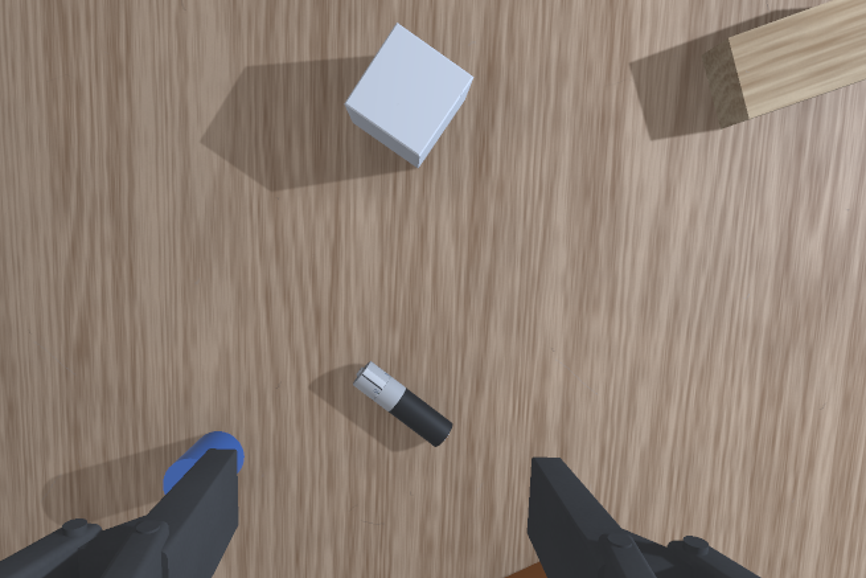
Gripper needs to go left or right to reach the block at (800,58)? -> right
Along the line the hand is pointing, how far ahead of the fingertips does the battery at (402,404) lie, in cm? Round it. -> 10 centimetres
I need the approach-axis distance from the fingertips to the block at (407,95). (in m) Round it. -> 0.08 metres
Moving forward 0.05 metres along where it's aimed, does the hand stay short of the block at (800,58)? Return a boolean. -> true
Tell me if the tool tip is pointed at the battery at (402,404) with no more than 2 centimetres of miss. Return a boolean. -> true
